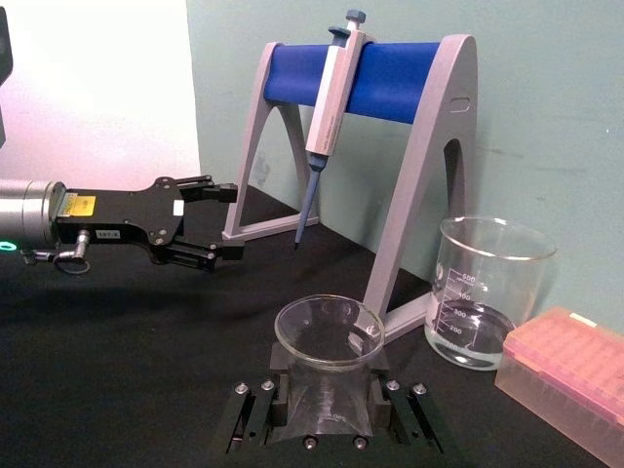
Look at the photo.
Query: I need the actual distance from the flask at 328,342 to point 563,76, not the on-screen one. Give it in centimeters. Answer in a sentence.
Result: The actual distance between the flask at 328,342 and point 563,76 is close to 31.7 centimeters.
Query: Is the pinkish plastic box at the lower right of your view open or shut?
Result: The pinkish plastic box is shut.
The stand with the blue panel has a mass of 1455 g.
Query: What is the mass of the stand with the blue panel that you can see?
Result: 1455 g
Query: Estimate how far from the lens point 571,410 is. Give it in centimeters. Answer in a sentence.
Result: From where the picture was taken, point 571,410 is about 27.8 centimeters away.
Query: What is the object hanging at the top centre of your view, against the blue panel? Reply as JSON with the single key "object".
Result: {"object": "pipette"}
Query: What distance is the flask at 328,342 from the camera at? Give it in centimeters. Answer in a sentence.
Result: The picture puts the flask at 328,342 at a depth of 16.6 centimeters.
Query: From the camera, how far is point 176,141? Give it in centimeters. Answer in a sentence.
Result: The depth of point 176,141 is 102.9 centimeters.
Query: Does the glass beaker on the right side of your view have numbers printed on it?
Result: Yes, the beaker on the right has white numbers printed on its side.
